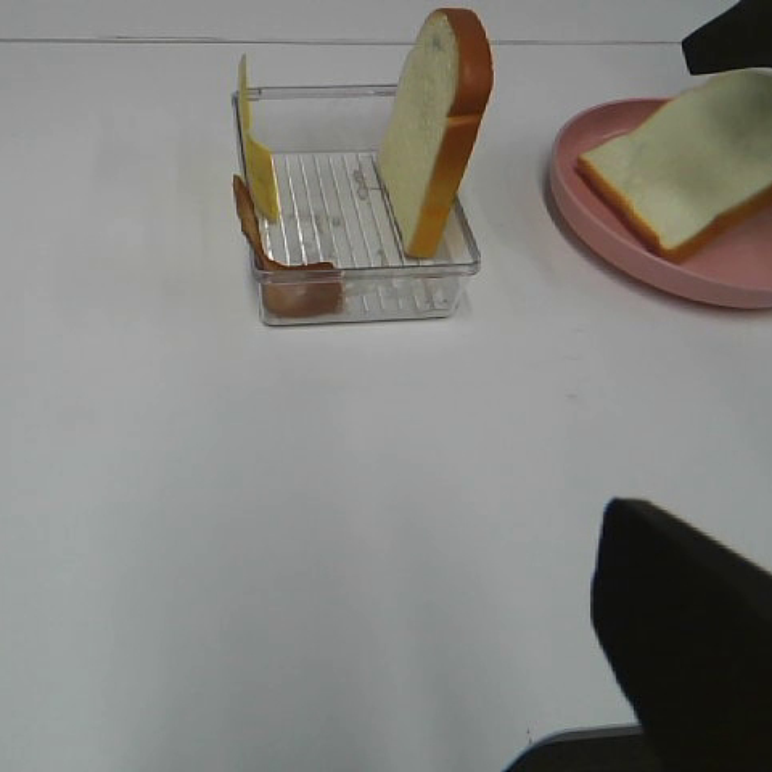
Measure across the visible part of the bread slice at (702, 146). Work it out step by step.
Real span ≈ 9.9 cm
Edge pixels: (673, 100), (746, 218)
Span in pixels = sqrt((746 - 673)^2 + (218 - 100)^2) = 139 px
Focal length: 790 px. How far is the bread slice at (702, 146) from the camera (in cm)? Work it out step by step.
Distance from the camera = focal length * real span / span in pixels = 790 * 9.9 / 139 = 56.3 cm
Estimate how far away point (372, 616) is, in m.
0.367
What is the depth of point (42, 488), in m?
0.401
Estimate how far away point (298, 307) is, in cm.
47.4
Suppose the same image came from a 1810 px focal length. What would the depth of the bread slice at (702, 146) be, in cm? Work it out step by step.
Distance from the camera = focal length * real span / span in pixels = 1810 * 9.9 / 139 = 128.9 cm
